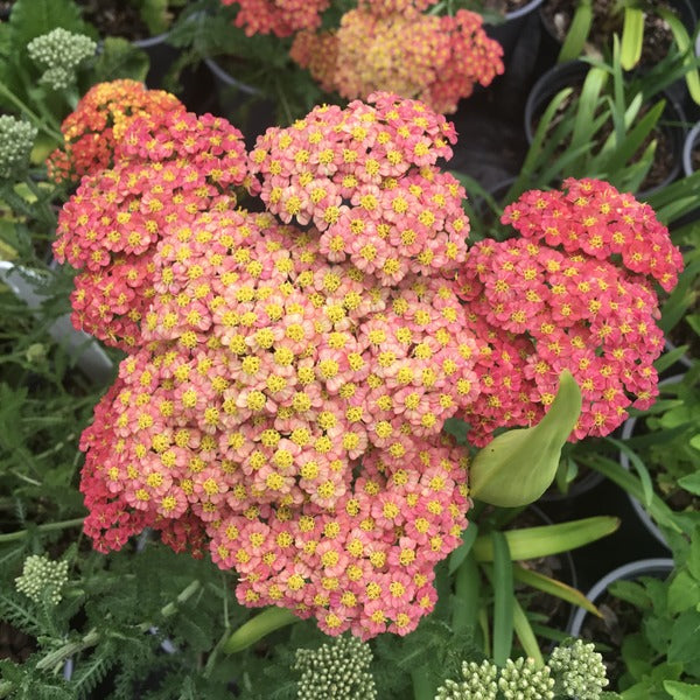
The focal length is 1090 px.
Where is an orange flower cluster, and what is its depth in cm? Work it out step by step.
Location: (403, 54)
Edge pixels: (291, 51), (501, 56)
Size in pixels = sqrt((501 - 291)**2 + (56 - 51)**2) = 210 px
Actual size ~ 9.1 cm
Distance from the camera = focal length * actual size / size in pixels = 1090 * 9.1 / 210 = 47.2 cm
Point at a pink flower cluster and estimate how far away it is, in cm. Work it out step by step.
Location: (280, 356)
Edge pixels: (224, 123), (331, 631)
Size in pixels = sqrt((331 - 224)**2 + (631 - 123)**2) = 519 px
Actual size ~ 16.9 cm
Distance from the camera = focal length * actual size / size in pixels = 1090 * 16.9 / 519 = 35.5 cm
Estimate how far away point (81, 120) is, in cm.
41.0
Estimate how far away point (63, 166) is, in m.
0.418
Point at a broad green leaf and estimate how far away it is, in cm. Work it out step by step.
Location: (547, 538)
Edge pixels: (474, 552), (618, 525)
Size in pixels = sqrt((618 - 474)**2 + (552 - 525)**2) = 147 px
Actual size ~ 5.6 cm
Distance from the camera = focal length * actual size / size in pixels = 1090 * 5.6 / 147 = 41.5 cm
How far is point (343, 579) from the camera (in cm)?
34.4
